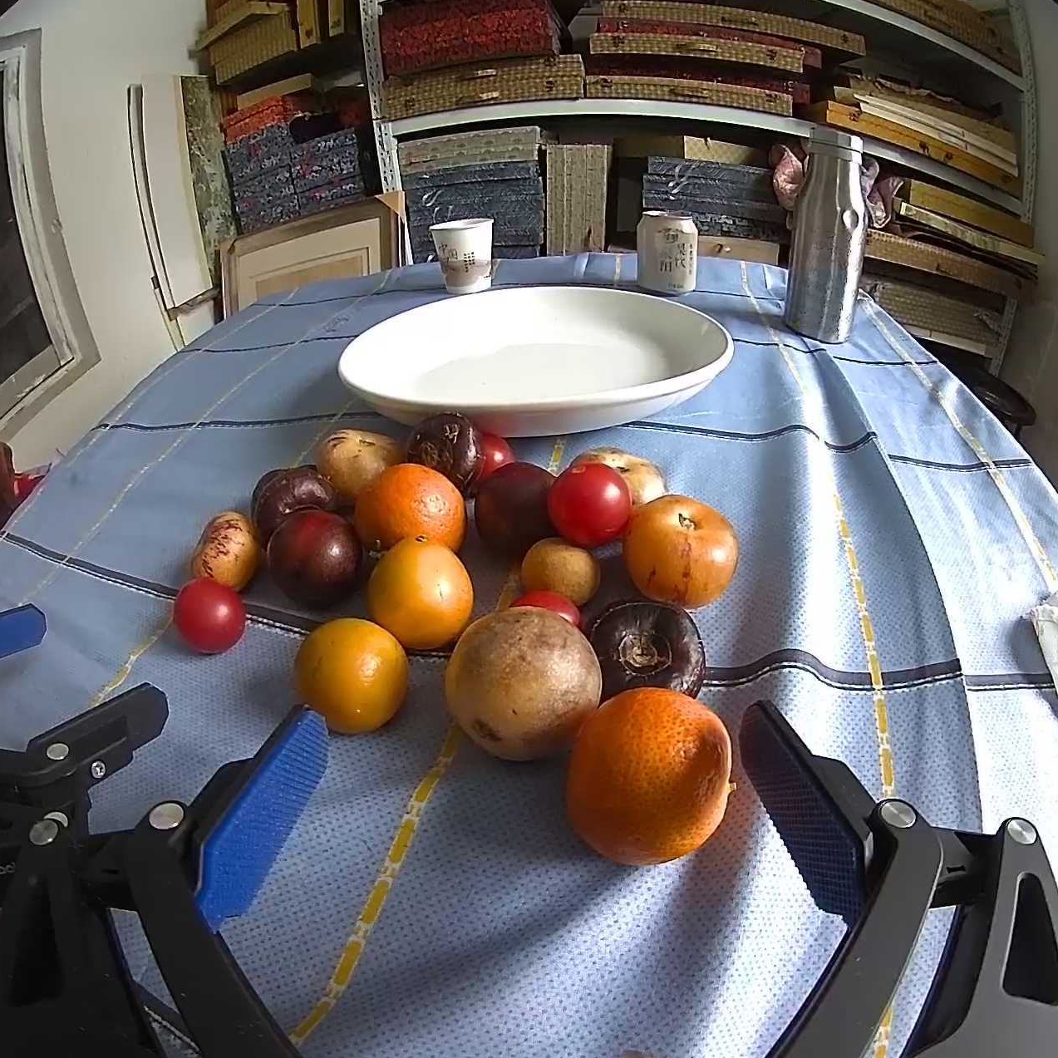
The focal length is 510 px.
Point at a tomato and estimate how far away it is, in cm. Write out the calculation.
Pixel: (591, 497)
Opposite edges: (566, 470), (614, 538)
Size in pixels = √((614 - 566)² + (538 - 470)²) = 83 px
Real size ≈ 3.0 cm
Depth = focal length · real size / size in pixels = 510 · 3.0 / 83 = 18.4 cm
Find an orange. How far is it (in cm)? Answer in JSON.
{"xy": [651, 756], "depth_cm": 10.8}
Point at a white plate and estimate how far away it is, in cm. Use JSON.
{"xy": [540, 358], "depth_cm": 34.7}
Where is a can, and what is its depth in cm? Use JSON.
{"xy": [665, 238], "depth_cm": 43.6}
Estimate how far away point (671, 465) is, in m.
0.26
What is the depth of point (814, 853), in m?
0.07
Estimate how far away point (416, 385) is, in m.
0.33
